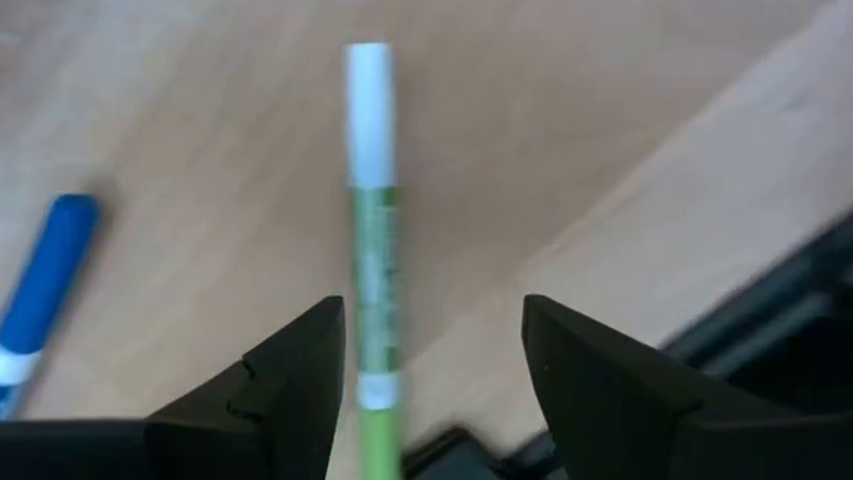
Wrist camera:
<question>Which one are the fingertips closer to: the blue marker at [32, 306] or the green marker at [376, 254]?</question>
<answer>green marker</answer>
